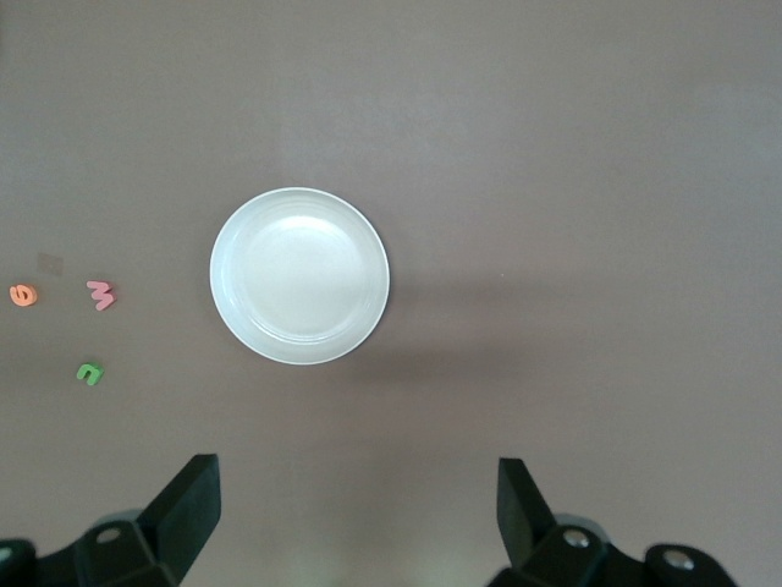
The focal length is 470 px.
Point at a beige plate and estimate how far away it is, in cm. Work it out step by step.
Pixel: (299, 275)
Opposite edges: (235, 211), (364, 340)
Apparent span = sqrt((364 - 235)^2 + (340 - 211)^2) = 182 px
Actual span: about 19.9 cm
Distance from the camera = focal length * actual span / apparent span = 470 * 19.9 / 182 = 51.4 cm
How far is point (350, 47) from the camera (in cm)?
49.5
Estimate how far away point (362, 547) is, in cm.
61.2
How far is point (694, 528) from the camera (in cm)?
59.0
